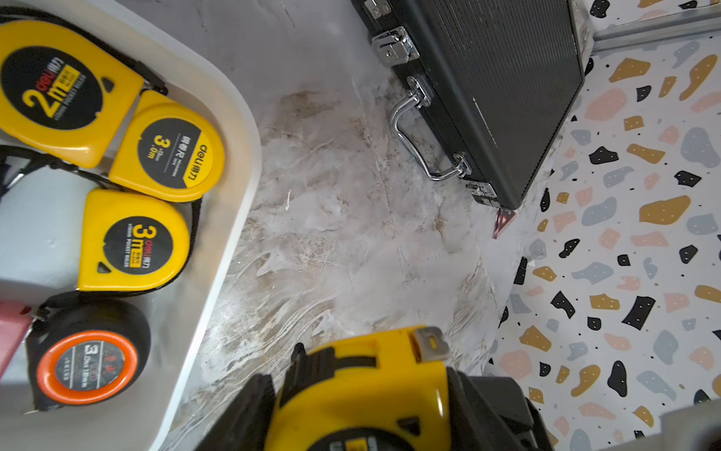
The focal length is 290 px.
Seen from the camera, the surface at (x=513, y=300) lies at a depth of 62.9cm.
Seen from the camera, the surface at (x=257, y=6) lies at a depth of 20.9cm.
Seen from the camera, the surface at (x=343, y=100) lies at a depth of 26.5cm.
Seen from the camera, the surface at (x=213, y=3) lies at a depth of 19.3cm.
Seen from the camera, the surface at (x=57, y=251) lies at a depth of 17.8cm.
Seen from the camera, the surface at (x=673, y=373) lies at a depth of 45.0cm.
